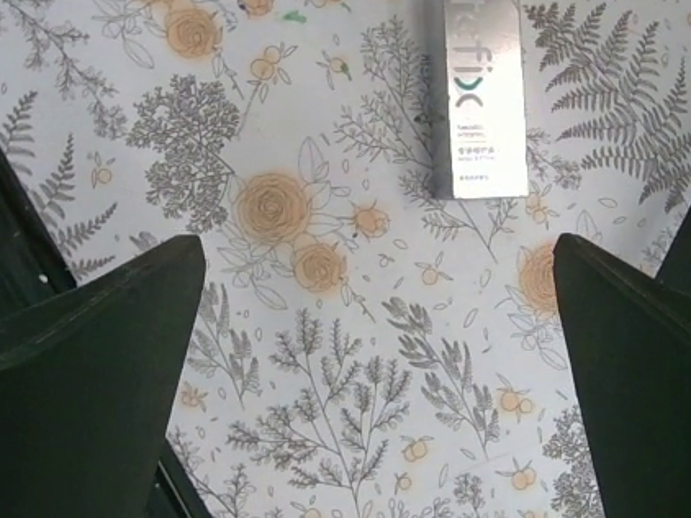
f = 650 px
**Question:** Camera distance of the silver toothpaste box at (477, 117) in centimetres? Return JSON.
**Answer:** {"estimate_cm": 34.1}

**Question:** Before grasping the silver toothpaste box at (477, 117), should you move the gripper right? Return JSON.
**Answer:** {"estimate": true}

